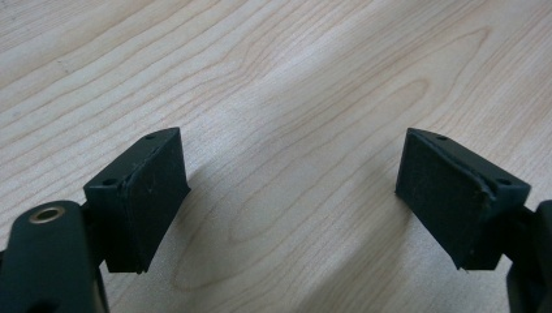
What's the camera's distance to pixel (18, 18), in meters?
Maybe 0.134 m.
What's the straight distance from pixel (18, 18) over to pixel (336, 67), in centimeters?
Estimated: 15.2 cm.
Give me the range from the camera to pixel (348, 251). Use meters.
The depth is 0.102 m.
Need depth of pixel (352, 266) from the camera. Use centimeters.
Maybe 10.0 cm.
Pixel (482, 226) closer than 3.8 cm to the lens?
no
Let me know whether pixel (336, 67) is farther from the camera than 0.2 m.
no
